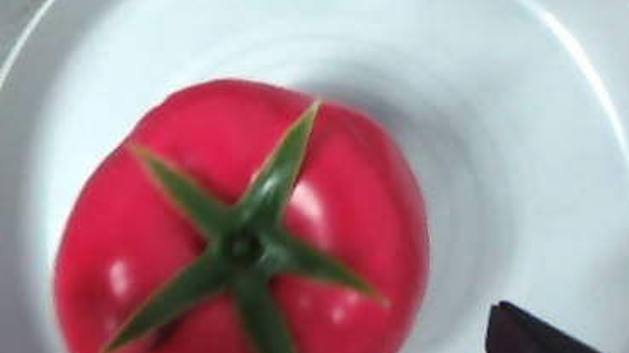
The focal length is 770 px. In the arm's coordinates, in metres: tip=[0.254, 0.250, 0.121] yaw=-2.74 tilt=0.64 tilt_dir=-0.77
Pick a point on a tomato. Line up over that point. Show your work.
Tomato: pixel (242, 263)
Where the gripper would land: (239, 326)
Offset right in the picture: about 0.001 m
Offset up in the picture: about 0.012 m
Picture right, in the arm's axes = (cos(yaw), sin(yaw)) = (cos(-2.74), sin(-2.74)) = (-0.920, -0.391)
Picture up, in the arm's axes = (-sin(yaw), cos(yaw)) = (0.391, -0.920)
Move = offset right * picture right + offset up * picture up = 0.001 * (-0.920, -0.391) + 0.012 * (0.391, -0.920) = (0.004, -0.011) m
Target = tip + move = (0.254, 0.250) + (0.004, -0.011) = (0.258, 0.239) m
Length of the move = sqrt(0.004^2 + (-0.011)^2) = 0.012 m
Lined up to begin with (within 0.02 m)? 0.012 < 0.02, so yes
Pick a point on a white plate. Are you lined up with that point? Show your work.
White plate: pixel (500, 45)
Where the gripper would land: (239, 326)
Offset right in the picture: about 0.055 m
Offset up in the picture: about 0.071 m
Picture right, in the arm's axes = (cos(yaw), sin(yaw)) = (cos(-2.74), sin(-2.74)) = (-0.920, -0.391)
Picture up, in the arm's axes = (-sin(yaw), cos(yaw)) = (0.391, -0.920)
Move = offset right * picture right + offset up * picture up = 0.055 * (-0.920, -0.391) + 0.071 * (0.391, -0.920) = (-0.023, -0.087) m
Target = tip + move = (0.254, 0.250) + (-0.023, -0.087) = (0.231, 0.163) m
Length of the move = sqrt((-0.023)^2 + (-0.087)^2) = 0.090 m
Lined up (within 0.02 m)? 0.090 >= 0.02, so no
